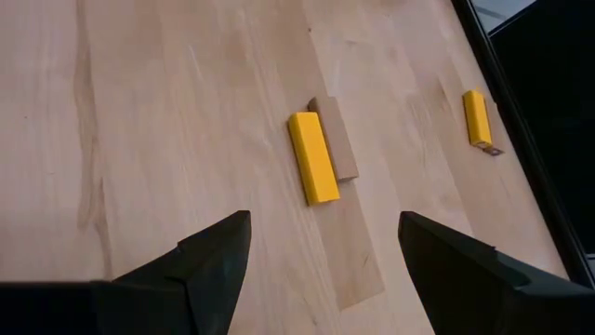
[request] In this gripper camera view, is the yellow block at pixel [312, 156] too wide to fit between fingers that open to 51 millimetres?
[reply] No.
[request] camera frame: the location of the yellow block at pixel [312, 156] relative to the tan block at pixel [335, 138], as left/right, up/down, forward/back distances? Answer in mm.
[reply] left: 20, down: 17, back: 18
